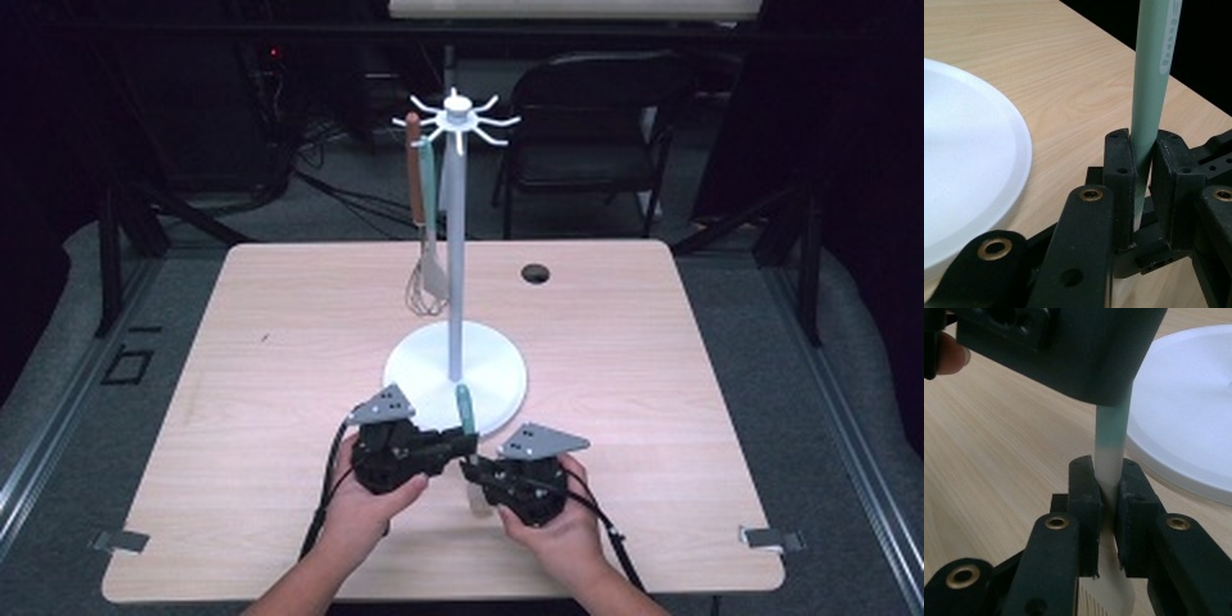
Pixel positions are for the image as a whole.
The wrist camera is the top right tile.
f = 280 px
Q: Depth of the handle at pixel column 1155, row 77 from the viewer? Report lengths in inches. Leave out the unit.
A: 3.3
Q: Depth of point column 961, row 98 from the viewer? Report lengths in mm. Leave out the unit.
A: 262
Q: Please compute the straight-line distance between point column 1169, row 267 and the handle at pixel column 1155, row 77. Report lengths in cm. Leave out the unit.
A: 17.6
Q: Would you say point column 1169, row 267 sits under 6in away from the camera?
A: No.
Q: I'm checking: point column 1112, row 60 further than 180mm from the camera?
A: Yes.
